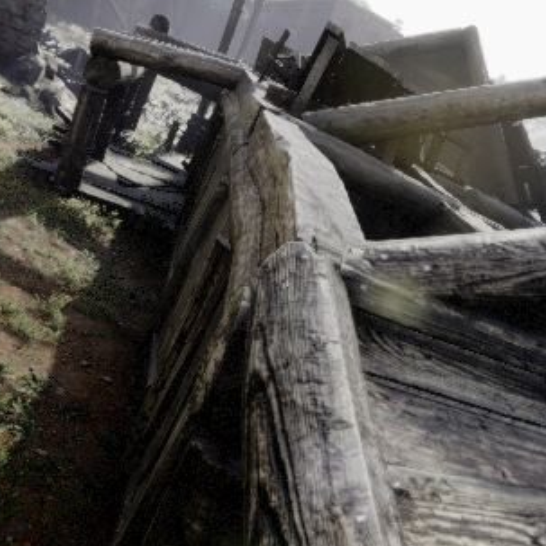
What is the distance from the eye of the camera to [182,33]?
63.2 m

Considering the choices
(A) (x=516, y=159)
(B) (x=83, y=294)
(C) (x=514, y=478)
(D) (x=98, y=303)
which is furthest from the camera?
(A) (x=516, y=159)

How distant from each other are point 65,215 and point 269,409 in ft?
31.4

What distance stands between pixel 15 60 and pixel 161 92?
472 inches

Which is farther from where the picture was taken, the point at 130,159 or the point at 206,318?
the point at 130,159

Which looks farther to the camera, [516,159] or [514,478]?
[516,159]

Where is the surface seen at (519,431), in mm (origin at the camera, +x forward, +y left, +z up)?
(2246, -1046, -668)

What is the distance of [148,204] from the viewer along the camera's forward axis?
12402mm

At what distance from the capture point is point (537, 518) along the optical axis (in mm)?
1748

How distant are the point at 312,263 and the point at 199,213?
7.12m

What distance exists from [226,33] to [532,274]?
61.0 feet

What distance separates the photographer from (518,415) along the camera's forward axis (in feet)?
7.61

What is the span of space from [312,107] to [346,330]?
6319 millimetres

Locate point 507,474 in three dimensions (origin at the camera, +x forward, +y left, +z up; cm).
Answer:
(195, -87, -75)

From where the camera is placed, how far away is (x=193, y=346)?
14.5 ft

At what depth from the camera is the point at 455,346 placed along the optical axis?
8.13ft

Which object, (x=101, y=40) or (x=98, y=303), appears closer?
(x=98, y=303)

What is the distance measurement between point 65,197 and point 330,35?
237 inches

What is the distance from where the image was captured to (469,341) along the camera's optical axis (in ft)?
8.23

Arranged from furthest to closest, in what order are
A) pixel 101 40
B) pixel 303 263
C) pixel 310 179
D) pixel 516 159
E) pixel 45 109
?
pixel 45 109 > pixel 516 159 > pixel 101 40 > pixel 310 179 > pixel 303 263

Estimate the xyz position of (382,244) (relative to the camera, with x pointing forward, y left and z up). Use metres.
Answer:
(2.62, -0.50, 0.12)

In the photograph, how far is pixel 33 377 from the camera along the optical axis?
6.07 meters

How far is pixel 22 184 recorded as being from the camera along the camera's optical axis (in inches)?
417
